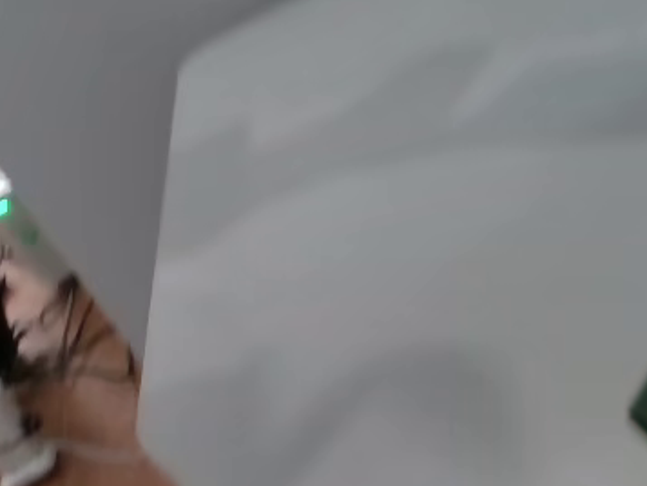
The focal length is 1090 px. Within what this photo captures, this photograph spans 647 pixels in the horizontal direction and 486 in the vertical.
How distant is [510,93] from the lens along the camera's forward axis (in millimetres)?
490

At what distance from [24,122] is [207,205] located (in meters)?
0.267

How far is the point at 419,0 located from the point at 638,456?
369 mm

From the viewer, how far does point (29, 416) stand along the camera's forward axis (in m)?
1.692

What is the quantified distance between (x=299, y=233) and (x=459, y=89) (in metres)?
0.107

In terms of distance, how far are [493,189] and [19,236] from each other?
1.608 metres

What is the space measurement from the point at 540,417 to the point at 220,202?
0.242 m

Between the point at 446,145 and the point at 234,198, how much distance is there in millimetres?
110

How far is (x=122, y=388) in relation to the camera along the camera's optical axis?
165.6cm

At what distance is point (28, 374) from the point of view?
5.894 ft

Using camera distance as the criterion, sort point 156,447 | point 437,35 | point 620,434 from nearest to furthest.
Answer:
point 620,434, point 156,447, point 437,35

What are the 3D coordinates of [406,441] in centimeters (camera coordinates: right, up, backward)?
(2.6, -6.3, -34.7)

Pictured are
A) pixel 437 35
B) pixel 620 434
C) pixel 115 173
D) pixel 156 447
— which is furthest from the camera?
pixel 115 173

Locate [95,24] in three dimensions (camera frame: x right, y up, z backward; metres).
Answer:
(-0.148, 0.142, -0.715)

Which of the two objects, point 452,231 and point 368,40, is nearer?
point 452,231

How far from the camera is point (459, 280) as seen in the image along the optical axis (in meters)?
0.400

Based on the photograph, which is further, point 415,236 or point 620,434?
point 415,236

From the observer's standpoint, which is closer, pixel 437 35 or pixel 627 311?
pixel 627 311

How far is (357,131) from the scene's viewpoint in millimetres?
526

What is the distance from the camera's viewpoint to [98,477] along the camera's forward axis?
1.512 m

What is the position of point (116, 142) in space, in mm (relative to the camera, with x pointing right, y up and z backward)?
(-143, 70, -761)

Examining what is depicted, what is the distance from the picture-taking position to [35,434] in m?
1.596

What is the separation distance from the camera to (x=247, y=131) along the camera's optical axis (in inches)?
22.79
